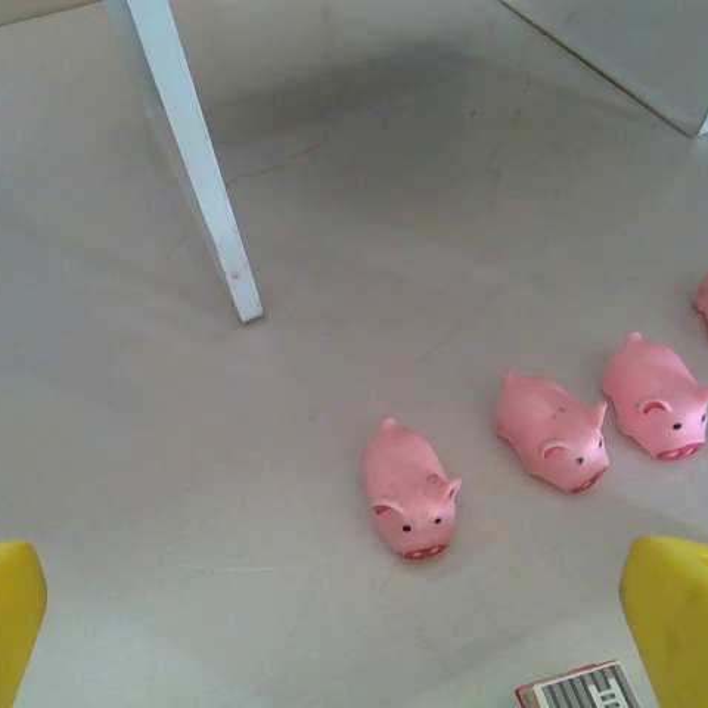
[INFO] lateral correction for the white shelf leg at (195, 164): left
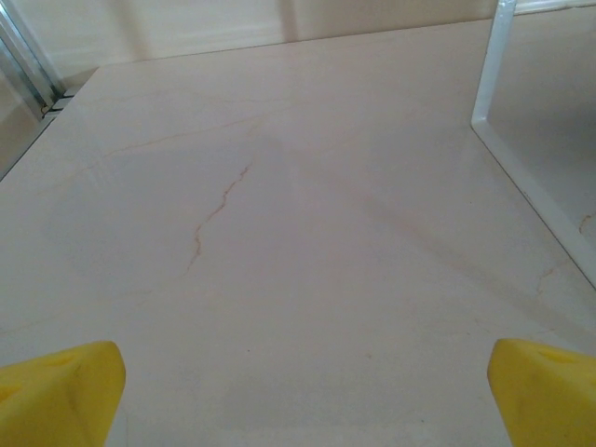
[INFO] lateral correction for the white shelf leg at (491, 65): right
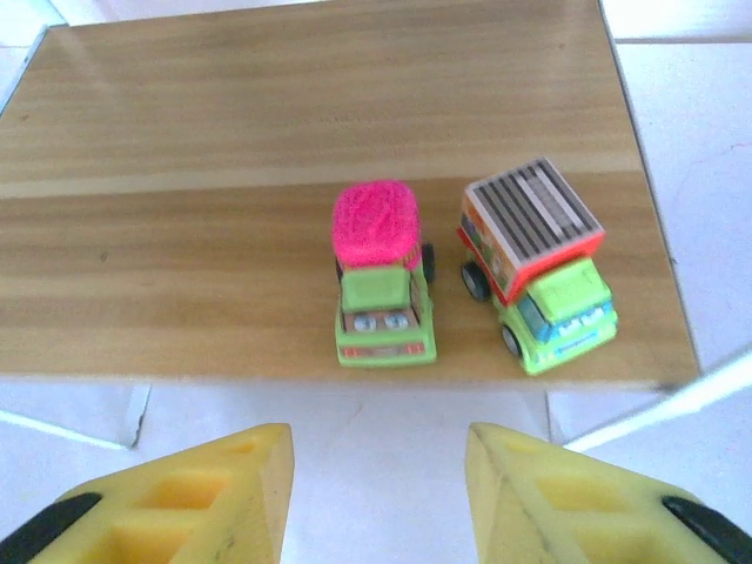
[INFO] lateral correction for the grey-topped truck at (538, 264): right
